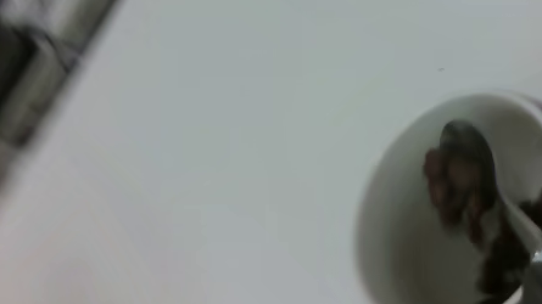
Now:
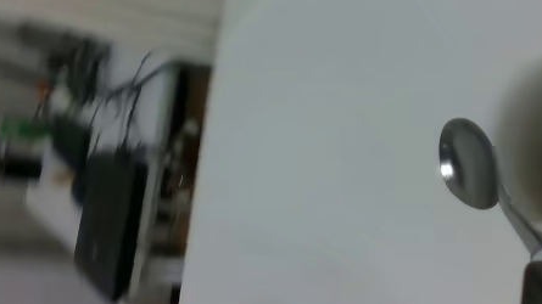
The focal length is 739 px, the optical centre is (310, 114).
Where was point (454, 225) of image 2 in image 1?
[305, 252]
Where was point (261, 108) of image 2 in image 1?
[161, 40]
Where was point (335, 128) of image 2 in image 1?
[226, 91]
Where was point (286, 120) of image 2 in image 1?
[181, 63]
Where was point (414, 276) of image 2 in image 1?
[241, 291]
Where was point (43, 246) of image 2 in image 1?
out of view
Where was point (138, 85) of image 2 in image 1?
out of view
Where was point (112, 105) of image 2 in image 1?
out of view
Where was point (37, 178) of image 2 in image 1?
out of view
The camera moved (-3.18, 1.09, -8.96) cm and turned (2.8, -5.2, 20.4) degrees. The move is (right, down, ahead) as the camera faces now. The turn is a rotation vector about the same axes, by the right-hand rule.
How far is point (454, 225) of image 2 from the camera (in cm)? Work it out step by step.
Same point in image 1: (305, 252)
Lens distortion: small
Without the rotation = (305, 252) rotated by (-2.8, 5.2, -20.4) degrees = (427, 271)
Parallax in y = 271 - 225 = 46 px
Pixels from centre = 271 - 114 = 157 px
Depth = (focal length * move down - pixels from centre * move ahead) / parallax = (739 * 1.09 - 157 * (-8.96)) / 46 = (805.51 - (-1406.72)) / 46 = 2212.23 / 46 = 48.1 cm
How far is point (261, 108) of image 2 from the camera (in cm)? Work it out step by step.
Same point in image 1: (161, 40)
Lens distortion: small
Without the rotation = (161, 40) rotated by (-2.8, 5.2, -20.4) degrees = (219, 120)
Parallax in x = 219 - 261 = -42 px
Pixels from centre = 219 - 310 = -91 px
Depth = (focal length * move right - pixels from centre * move ahead) / parallax = (739 * (-3.18) - (-91) * (-8.96)) / (-42) = (-2350.02 - 815.36) / (-42) = -3165.38 / (-42) = 75.4 cm
